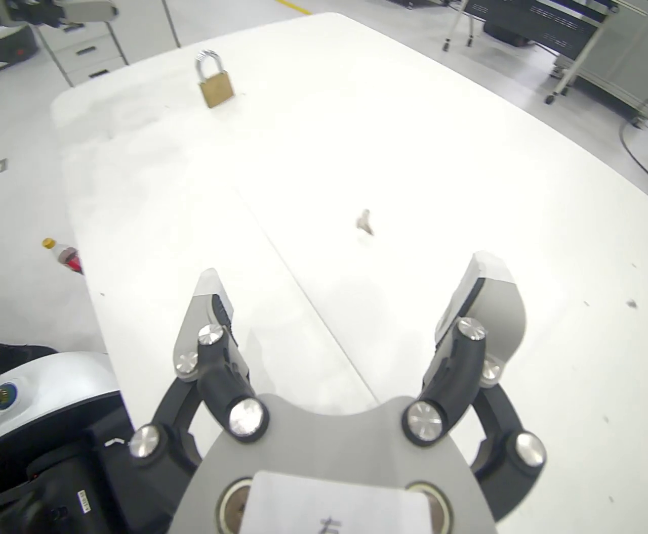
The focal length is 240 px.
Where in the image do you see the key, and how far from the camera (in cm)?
(364, 222), 23.8 cm

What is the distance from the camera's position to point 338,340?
18.6 cm

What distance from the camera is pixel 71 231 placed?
0.228 m

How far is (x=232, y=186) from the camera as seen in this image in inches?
10.17

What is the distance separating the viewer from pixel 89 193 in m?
0.252

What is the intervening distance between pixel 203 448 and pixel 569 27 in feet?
9.828

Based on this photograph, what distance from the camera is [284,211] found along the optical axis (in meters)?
0.244

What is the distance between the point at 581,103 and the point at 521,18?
0.873 m

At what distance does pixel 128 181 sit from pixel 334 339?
289 millimetres

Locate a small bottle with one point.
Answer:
[66, 253]

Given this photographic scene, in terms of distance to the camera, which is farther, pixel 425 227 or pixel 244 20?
pixel 244 20

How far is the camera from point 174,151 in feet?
0.931

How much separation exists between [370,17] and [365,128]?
3.408 meters

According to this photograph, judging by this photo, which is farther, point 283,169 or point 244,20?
point 244,20

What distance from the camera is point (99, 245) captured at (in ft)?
0.725

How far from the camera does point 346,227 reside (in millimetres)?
235

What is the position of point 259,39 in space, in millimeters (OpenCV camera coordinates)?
(-139, -424, 446)

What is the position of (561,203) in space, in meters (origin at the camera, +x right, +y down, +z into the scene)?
(0.264, -0.061, 0.266)
